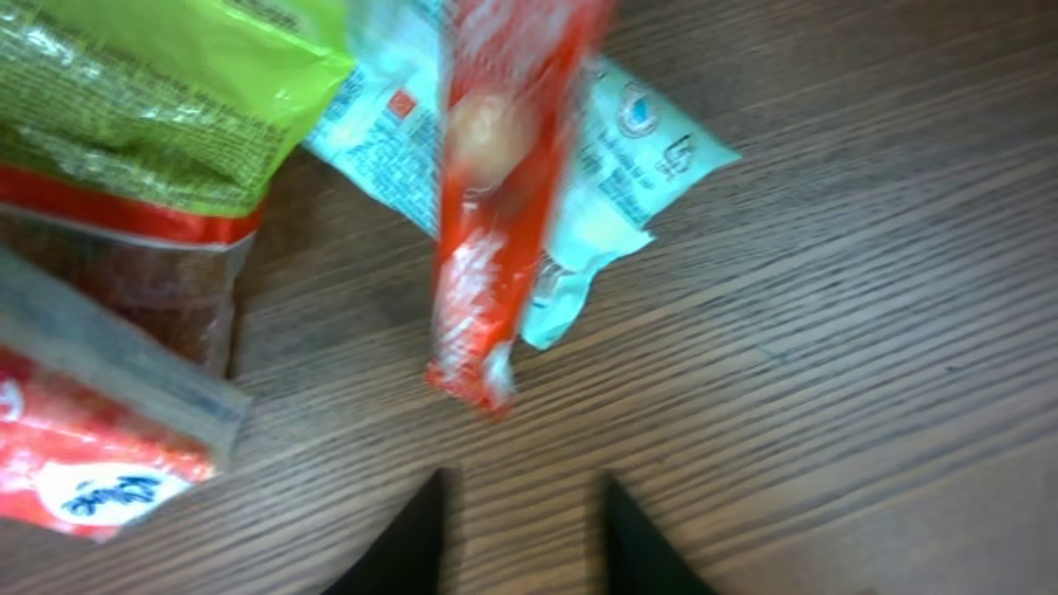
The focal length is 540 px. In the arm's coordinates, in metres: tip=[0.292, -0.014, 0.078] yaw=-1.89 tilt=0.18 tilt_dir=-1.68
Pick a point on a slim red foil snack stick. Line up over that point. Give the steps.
Slim red foil snack stick: at (523, 40)
Where the gripper would land: (477, 298)
Gap right in the image ~ 0.004 m
Gap up in the image ~ 0.074 m
Image right, in the arm's axes = (cos(yaw), sin(yaw)) = (cos(-1.89), sin(-1.89)) = (-0.314, -0.949)
Image up, in the arm's axes = (-sin(yaw), cos(yaw)) = (0.949, -0.314)
Move = gap right * image right + gap up * image up = 0.004 * (-0.314, -0.949) + 0.074 * (0.949, -0.314) = (0.069, -0.027) m
Goal = tip + move = (0.292, -0.014) + (0.069, -0.027) = (0.361, -0.041) m
Distance to move = sqrt(0.069**2 + (-0.027)**2) = 0.074 m
Already lined up (within 0.02 m)? 0.074 >= 0.02, so no
